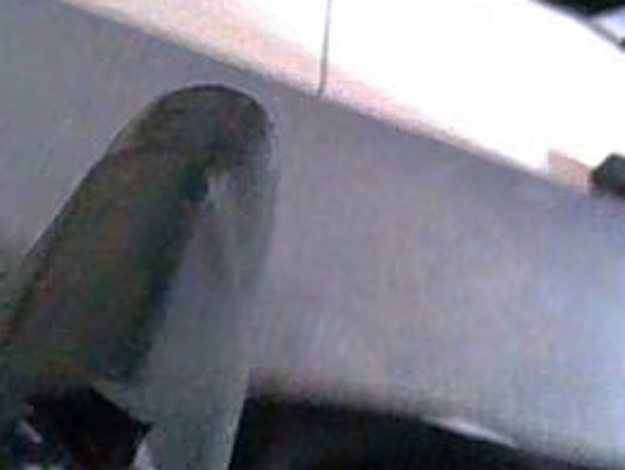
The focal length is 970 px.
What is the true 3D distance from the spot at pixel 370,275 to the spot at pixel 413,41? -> approx. 29.0 in
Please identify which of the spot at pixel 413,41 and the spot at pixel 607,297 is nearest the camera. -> the spot at pixel 607,297
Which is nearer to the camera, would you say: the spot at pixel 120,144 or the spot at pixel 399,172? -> the spot at pixel 120,144
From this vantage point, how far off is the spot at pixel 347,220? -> approx. 14.6 in
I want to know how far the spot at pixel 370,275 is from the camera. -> approx. 14.2 in
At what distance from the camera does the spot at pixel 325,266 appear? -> approx. 13.9 in
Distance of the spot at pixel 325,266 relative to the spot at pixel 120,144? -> approx. 10.7 in
